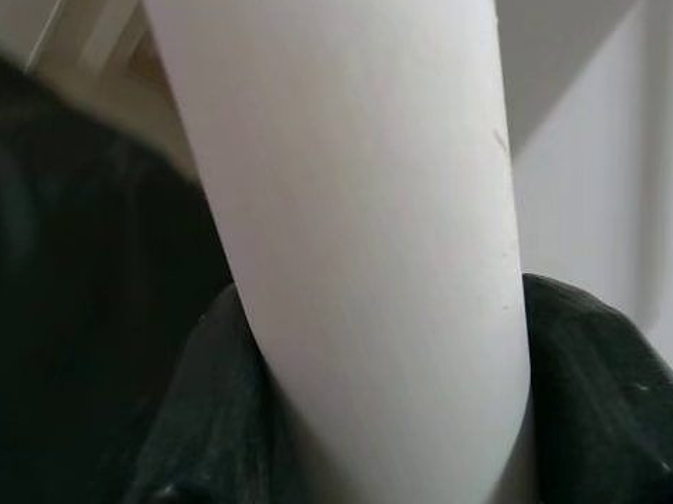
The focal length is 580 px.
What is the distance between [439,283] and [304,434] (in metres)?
0.026

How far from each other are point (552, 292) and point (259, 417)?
4.1 cm

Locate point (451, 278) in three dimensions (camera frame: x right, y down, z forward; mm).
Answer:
(12, 3, 60)

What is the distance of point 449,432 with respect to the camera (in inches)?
2.54

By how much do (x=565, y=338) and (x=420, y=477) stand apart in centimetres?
2.4

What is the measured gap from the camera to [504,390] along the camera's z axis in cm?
6.6

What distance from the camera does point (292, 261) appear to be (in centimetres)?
6.2

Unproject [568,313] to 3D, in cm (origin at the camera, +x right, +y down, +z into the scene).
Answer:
(2.9, 0.8, 7.1)

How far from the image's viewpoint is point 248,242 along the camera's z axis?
2.52 inches

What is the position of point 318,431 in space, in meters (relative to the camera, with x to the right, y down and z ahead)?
(-0.002, 0.022, 0.068)

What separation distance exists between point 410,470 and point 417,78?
0.145ft

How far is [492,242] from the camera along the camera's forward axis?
2.48 inches

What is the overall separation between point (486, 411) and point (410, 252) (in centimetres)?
2.2

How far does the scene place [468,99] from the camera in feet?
0.199

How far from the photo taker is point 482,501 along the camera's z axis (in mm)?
68

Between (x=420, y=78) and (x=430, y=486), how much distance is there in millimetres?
46

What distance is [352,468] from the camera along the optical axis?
68 mm

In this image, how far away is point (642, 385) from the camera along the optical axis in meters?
0.060
